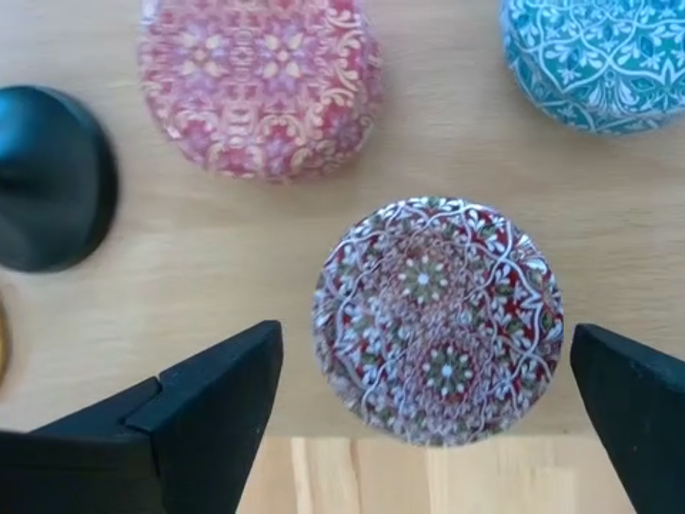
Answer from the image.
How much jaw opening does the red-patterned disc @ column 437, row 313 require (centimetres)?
6.0 centimetres
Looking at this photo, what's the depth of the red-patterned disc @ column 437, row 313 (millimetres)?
112 millimetres
